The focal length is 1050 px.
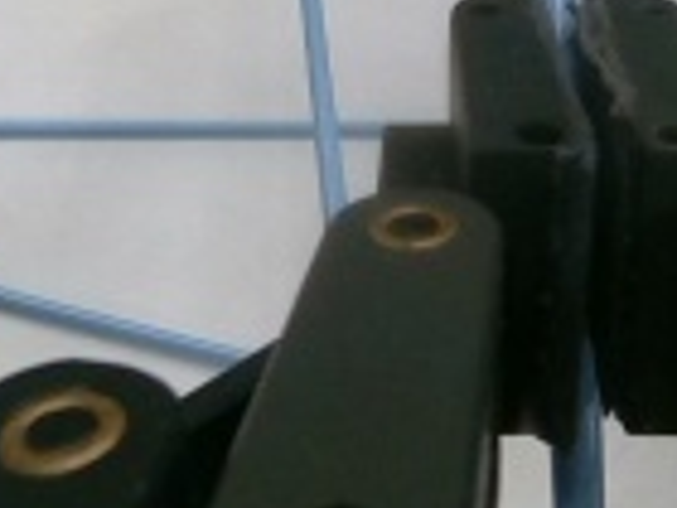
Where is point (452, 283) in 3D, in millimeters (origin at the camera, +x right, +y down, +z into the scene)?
(8, 2, 74)

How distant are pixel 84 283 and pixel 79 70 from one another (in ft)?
0.270

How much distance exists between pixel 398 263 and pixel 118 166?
0.268 meters

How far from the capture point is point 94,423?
6.8cm

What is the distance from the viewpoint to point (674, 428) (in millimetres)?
90

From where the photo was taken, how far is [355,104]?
0.379 metres

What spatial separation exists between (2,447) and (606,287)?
0.167ft

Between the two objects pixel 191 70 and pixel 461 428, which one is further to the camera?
pixel 191 70

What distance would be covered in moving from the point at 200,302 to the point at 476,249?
241mm

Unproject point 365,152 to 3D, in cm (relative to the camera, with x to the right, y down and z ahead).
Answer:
(1.0, -3.6, 36.6)

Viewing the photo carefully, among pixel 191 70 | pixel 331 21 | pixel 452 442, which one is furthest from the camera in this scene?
pixel 331 21

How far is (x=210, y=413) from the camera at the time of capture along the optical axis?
0.074 m

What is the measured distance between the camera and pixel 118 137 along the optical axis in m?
0.340

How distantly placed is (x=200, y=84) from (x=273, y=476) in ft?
1.030

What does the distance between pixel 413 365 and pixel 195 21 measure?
0.330 meters

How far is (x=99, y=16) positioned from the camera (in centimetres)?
36.8

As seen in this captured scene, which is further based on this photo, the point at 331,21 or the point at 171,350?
the point at 331,21

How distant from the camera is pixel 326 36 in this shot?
38.4 centimetres

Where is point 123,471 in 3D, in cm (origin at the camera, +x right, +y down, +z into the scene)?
(-1.2, 1.2, 6.3)

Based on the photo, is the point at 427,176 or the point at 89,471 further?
the point at 427,176

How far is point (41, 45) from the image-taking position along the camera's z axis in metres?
0.353

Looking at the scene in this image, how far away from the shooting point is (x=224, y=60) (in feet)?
1.224

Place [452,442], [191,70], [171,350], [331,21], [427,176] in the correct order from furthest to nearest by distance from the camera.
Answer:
[331,21] → [191,70] → [171,350] → [427,176] → [452,442]
